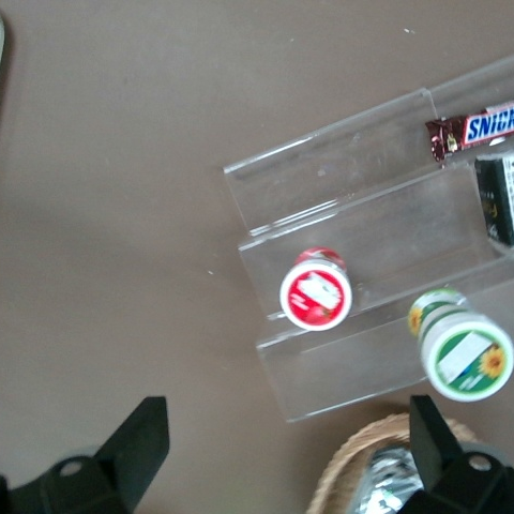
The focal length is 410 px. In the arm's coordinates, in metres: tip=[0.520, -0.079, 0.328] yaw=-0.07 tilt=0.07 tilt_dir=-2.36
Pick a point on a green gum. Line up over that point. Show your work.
Green gum: pixel (464, 345)
Spot straight below the gripper: (314, 288)
Error right in the picture ≈ 0.098 m
Error up in the picture ≈ -0.022 m
Picture right, in the arm's axes = (cos(yaw), sin(yaw)) = (cos(-0.07), sin(-0.07)) = (0.998, -0.070)
Picture up, in the arm's axes = (-sin(yaw), cos(yaw)) = (0.070, 0.998)
Move = error right · picture right + error up · picture up = 0.098 · (0.998, -0.070) + (-0.022) · (0.070, 0.998) = (0.096, -0.029) m
New position = tip + move = (0.520, -0.079) + (0.096, -0.029) = (0.616, -0.108) m
Length of the move = √(0.096² + (-0.029)²) = 0.100 m
Lined up to begin with (within 0.02 m)? 0.100 ≥ 0.02, so no
